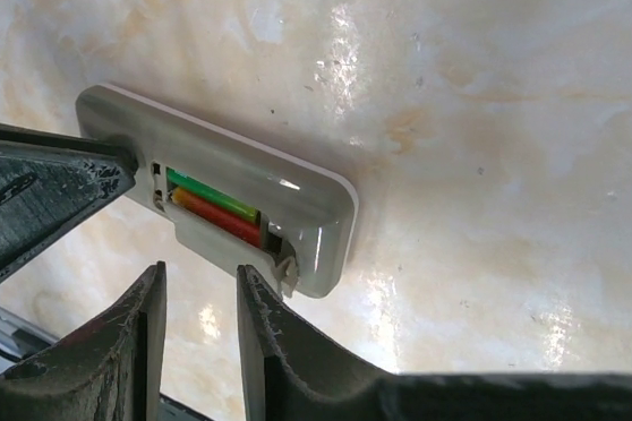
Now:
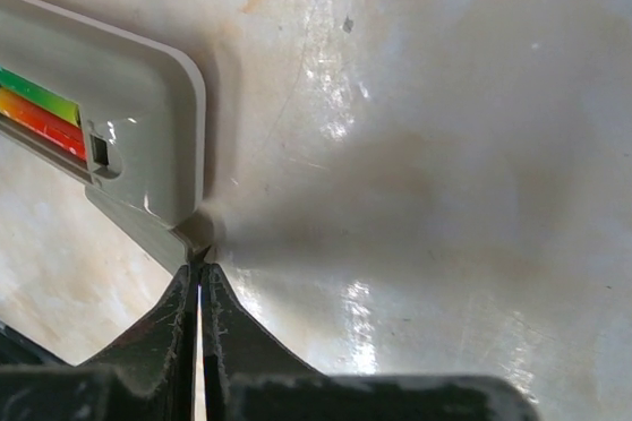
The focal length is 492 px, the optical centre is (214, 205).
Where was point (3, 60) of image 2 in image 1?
[193, 172]
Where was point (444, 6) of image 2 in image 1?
[552, 168]
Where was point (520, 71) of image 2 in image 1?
[605, 211]
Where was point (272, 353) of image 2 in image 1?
on the gripper
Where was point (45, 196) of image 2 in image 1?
[177, 258]
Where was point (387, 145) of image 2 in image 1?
[504, 246]
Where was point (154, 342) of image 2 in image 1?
on the gripper
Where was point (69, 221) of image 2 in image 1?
[199, 279]
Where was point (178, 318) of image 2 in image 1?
on the gripper
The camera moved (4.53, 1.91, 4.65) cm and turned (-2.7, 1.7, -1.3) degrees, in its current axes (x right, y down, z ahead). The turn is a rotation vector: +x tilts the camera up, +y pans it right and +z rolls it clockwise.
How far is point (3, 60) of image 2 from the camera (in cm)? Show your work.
In image 1: (193, 172)
Lens distortion: small
Corrected for the turn = (193, 172) rotated by (2.7, -1.7, 1.3) degrees = (179, 148)
Parallax in x = 179 - 3 = 176 px
Pixels from centre = 179 - 214 = -35 px
Depth = (focal length * move right - pixels from centre * move ahead) / parallax = (492 * 4.53 - (-35) * 4.65) / 176 = (2228.76 - (-162.75)) / 176 = 2391.51 / 176 = 13.6 cm
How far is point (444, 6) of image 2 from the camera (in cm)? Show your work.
In image 1: (552, 168)
Lens distortion: small
Corrected for the turn = (552, 168) rotated by (2.7, -1.7, 1.3) degrees = (533, 153)
Parallax in y = 153 - 6 = 147 px
Pixels from centre = 153 - 205 = -52 px
Depth = (focal length * move down - pixels from centre * move ahead) / parallax = (492 * 1.91 - (-52) * 4.65) / 147 = (939.72 - (-241.8)) / 147 = 1181.52 / 147 = 8.0 cm
